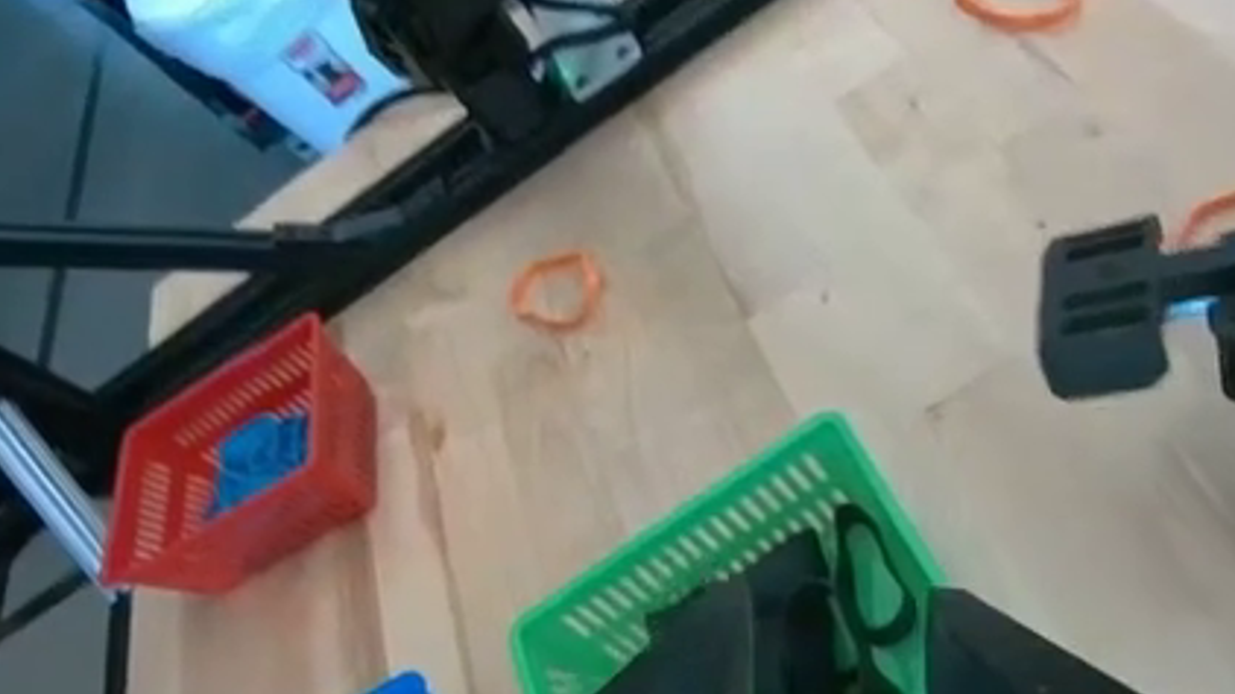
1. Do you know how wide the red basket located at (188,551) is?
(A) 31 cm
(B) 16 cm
B
